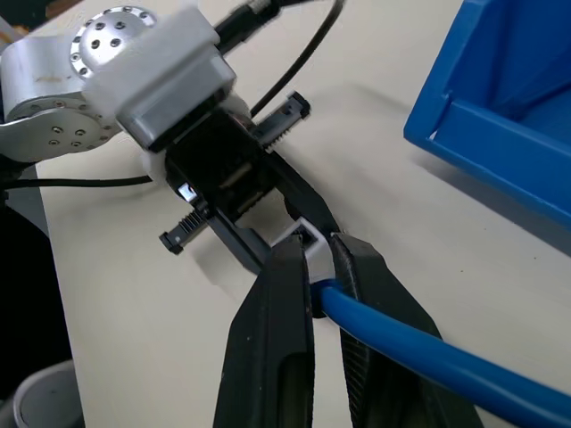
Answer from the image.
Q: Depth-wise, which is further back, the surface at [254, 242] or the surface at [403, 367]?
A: The surface at [254, 242].
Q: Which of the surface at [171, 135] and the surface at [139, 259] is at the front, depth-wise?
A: The surface at [171, 135].
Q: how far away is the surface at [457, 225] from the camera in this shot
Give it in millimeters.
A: 185 millimeters.
